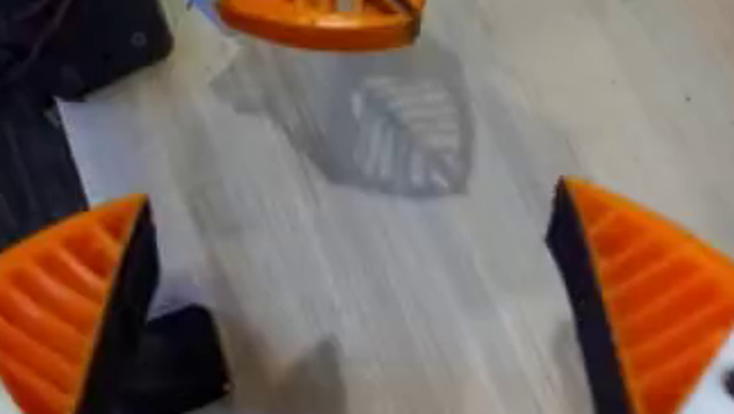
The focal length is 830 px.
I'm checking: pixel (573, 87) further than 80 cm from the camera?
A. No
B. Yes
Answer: A. No
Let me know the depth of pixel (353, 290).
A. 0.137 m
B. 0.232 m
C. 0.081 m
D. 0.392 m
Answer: D. 0.392 m
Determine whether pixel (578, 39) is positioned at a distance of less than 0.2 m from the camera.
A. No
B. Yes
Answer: A. No
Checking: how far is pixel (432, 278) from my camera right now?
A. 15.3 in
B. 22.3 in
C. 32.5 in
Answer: A. 15.3 in
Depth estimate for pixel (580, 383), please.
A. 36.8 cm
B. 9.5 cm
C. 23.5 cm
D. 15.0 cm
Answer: A. 36.8 cm
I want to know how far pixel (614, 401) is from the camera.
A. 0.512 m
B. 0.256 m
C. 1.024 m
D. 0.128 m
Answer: D. 0.128 m
